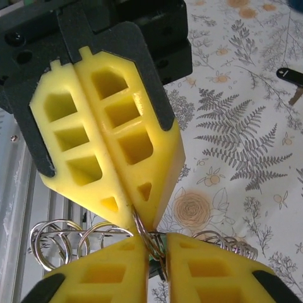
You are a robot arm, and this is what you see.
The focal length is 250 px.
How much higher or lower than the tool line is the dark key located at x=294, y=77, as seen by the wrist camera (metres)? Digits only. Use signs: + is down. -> -0.023
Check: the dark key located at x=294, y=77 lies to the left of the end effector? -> no
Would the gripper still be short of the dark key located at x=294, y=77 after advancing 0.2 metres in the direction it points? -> yes
